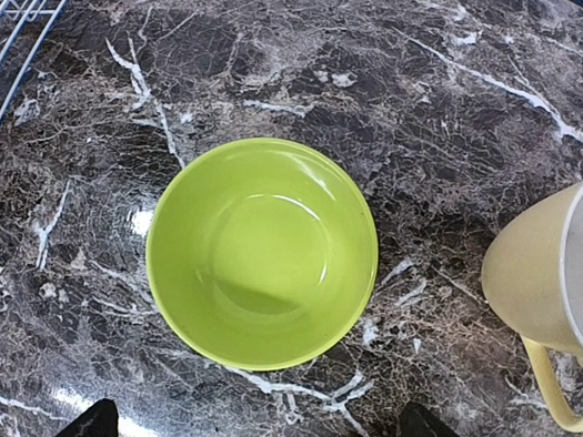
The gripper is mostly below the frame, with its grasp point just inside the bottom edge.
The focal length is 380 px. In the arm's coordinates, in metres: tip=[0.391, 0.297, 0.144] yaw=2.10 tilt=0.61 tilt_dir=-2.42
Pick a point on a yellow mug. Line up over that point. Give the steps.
Yellow mug: at (552, 266)
Spot straight below the gripper: (280, 370)
Gap right in the picture ≈ 0.109 m
Gap up in the picture ≈ 0.042 m
Picture right, in the arm's axes = (cos(yaw), sin(yaw)) = (cos(2.10), sin(2.10)) = (-0.505, 0.863)
Picture up, in the arm's axes = (-sin(yaw), cos(yaw)) = (-0.863, -0.505)
Move = gap right · picture right + gap up · picture up = 0.109 · (-0.505, 0.863) + 0.042 · (-0.863, -0.505) = (-0.091, 0.073) m
New position = tip + move = (0.391, 0.297) + (-0.091, 0.073) = (0.300, 0.370) m
Distance to move = √((-0.091)² + 0.073²) = 0.117 m
Lined up before the move (within 0.02 m)? 0.117 ≥ 0.02, so no
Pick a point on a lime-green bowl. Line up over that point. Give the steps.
Lime-green bowl: at (263, 246)
Spot straight below the gripper: (280, 370)
Gap right in the picture ≈ -0.013 m
Gap up in the picture ≈ 0.062 m
Picture right, in the arm's axes = (cos(yaw), sin(yaw)) = (cos(2.10), sin(2.10)) = (-0.505, 0.863)
Picture up, in the arm's axes = (-sin(yaw), cos(yaw)) = (-0.863, -0.505)
Move = gap right · picture right + gap up · picture up = -0.013 · (-0.505, 0.863) + 0.062 · (-0.863, -0.505) = (-0.047, -0.043) m
New position = tip + move = (0.391, 0.297) + (-0.047, -0.043) = (0.344, 0.254) m
Distance to move = √((-0.047)² + (-0.043)²) = 0.064 m
Lined up before the move (within 0.02 m)? 0.064 ≥ 0.02, so no
